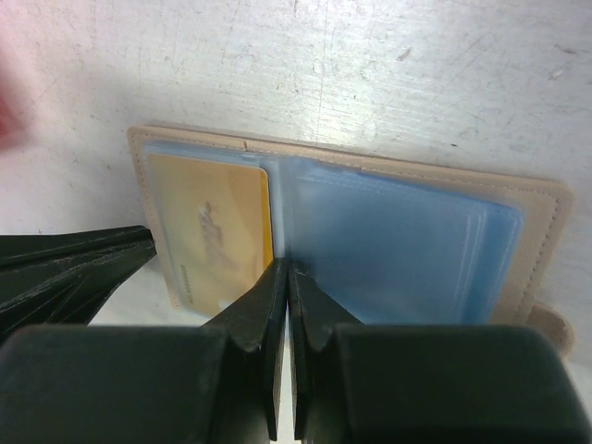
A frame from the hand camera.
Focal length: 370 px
Q: What's the depth of the surface at 376,137 in this frame (cm)? No need to be exact. Answer in JSON.
A: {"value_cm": 11}
Q: Tell me how far it is between the surface at 452,321 and the surface at 335,203. Measure in cm. No need to be exact. Answer in JSON.
A: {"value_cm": 6}
Q: How far into the scene is the surface at 138,96, counting from the camera (cm)? No need to be exact. Answer in JSON.
A: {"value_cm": 15}
Q: Which is at a greater distance from the camera, the surface at 464,117 or the surface at 156,268? Answer in JSON.
A: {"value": "surface at 156,268"}
Q: I need to know if the surface at 452,321 is closer than 5 cm to the camera. Answer in JSON.
A: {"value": false}
